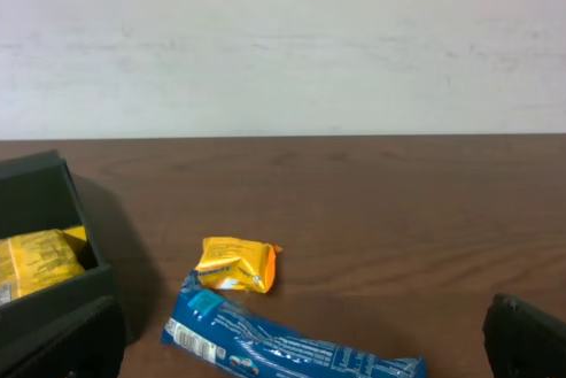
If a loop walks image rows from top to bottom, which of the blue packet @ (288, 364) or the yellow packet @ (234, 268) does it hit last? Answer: the blue packet
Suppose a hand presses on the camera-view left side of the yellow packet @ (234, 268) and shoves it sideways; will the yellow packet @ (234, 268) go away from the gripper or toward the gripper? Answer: toward the gripper
